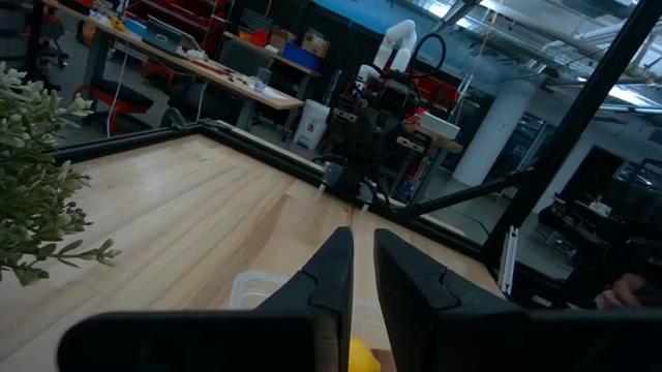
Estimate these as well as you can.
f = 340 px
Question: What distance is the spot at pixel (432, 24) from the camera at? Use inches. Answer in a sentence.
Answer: The estimated depth of the spot at pixel (432, 24) from the camera is 172 in.

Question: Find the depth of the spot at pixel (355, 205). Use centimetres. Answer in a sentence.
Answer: The z-distance from the camera to the spot at pixel (355, 205) is 76 cm.

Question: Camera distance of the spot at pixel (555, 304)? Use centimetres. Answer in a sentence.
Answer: From the viewpoint of this photo, the spot at pixel (555, 304) is 77 cm away.

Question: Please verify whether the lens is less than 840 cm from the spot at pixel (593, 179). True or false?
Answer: True.

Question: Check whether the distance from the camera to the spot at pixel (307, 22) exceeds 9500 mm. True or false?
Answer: False.

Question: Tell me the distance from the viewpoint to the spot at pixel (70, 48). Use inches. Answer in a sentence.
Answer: The spot at pixel (70, 48) lies at roughly 140 in from the camera.

